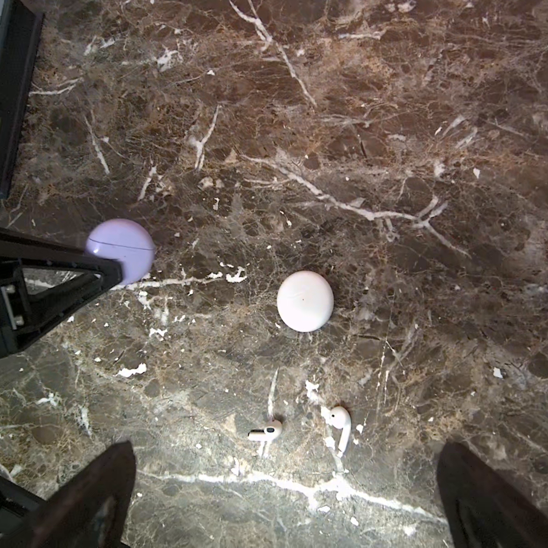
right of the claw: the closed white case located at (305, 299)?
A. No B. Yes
B

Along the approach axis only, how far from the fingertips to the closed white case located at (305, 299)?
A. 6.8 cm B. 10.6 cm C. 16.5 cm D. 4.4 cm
C

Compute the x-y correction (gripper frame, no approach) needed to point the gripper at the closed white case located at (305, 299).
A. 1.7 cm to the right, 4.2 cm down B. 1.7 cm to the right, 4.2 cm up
A

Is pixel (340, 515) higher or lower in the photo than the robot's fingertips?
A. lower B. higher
A

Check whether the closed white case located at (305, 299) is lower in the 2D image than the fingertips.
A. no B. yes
A

